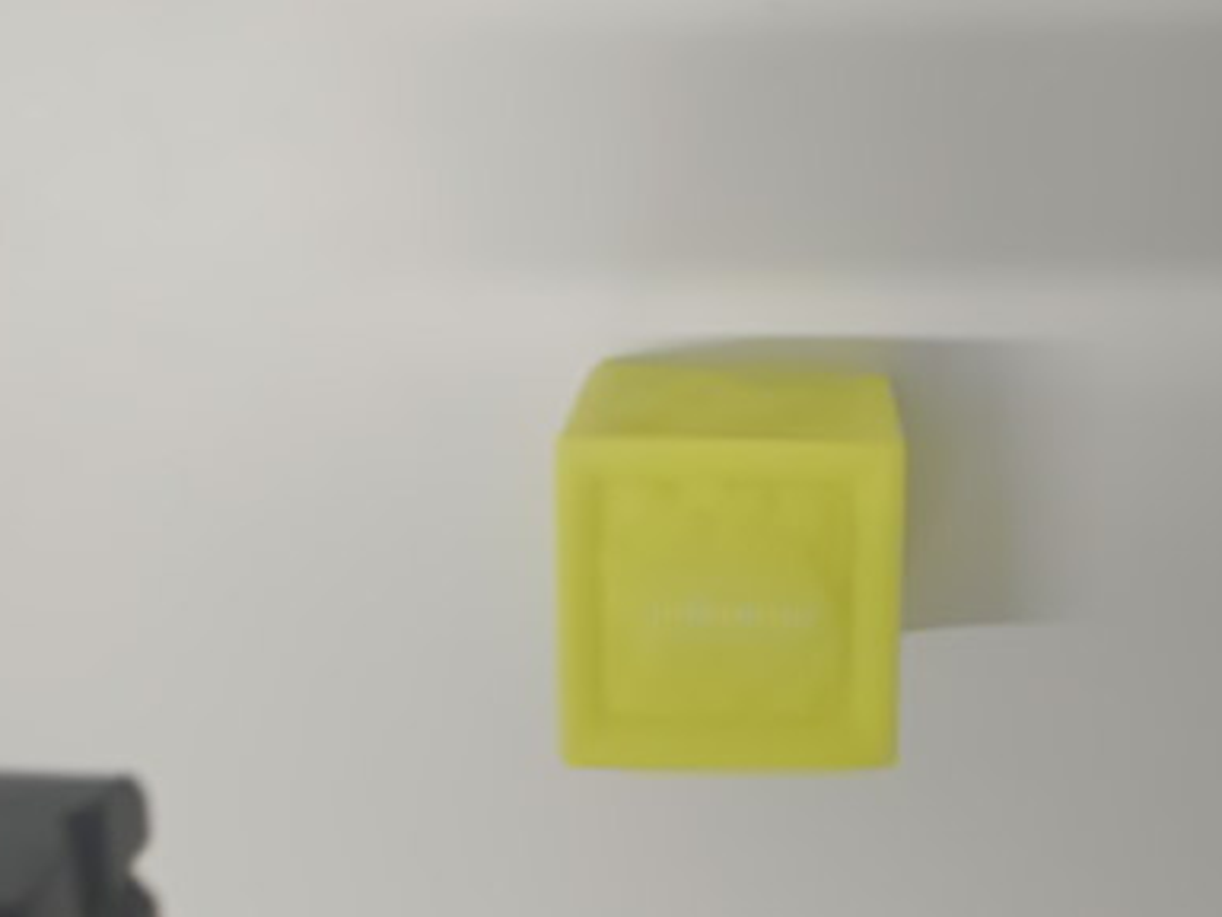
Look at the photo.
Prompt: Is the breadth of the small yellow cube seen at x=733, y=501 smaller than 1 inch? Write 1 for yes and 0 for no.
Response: 0

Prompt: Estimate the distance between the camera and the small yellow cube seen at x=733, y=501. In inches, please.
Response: 9.7 inches

